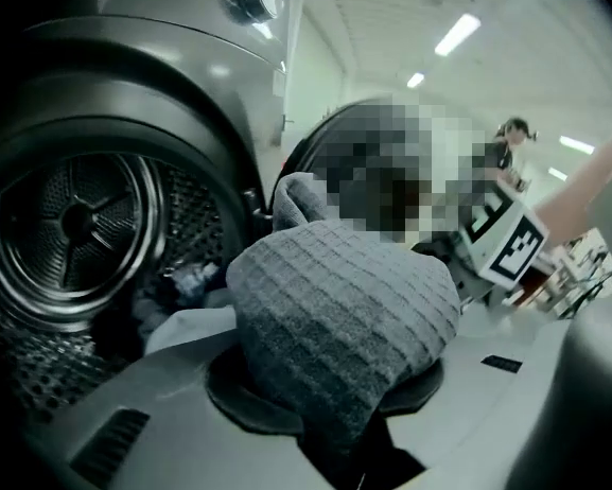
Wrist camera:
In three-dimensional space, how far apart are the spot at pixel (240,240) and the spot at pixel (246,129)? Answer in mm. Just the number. 159
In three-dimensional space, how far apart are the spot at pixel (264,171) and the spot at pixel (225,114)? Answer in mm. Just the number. 108
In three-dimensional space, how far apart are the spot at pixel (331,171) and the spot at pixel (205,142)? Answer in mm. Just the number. 159
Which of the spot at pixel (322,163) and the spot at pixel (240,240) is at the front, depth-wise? spot at pixel (322,163)
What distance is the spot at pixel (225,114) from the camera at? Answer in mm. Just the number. 113
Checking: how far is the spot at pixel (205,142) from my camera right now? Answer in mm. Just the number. 119
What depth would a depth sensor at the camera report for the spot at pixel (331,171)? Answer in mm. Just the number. 212
